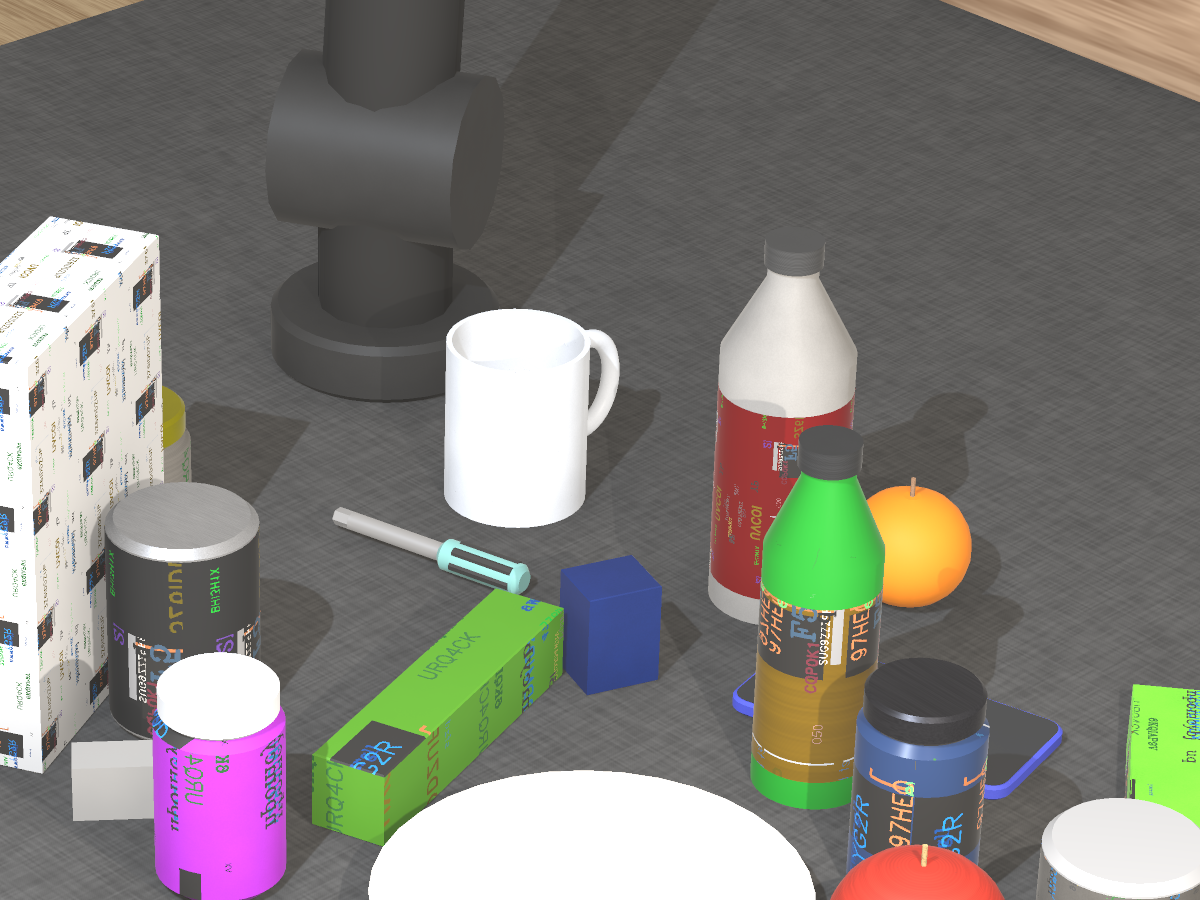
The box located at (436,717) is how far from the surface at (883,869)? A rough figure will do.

0.3 meters

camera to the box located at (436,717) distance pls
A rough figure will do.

2.0 meters

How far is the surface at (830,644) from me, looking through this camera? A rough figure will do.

2.0 meters

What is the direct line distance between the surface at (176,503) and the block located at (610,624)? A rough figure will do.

0.2 meters

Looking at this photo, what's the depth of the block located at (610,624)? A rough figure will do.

2.1 meters

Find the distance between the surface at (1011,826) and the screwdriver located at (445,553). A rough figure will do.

0.4 meters

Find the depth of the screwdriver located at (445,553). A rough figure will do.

2.2 meters

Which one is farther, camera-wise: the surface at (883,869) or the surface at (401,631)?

the surface at (401,631)

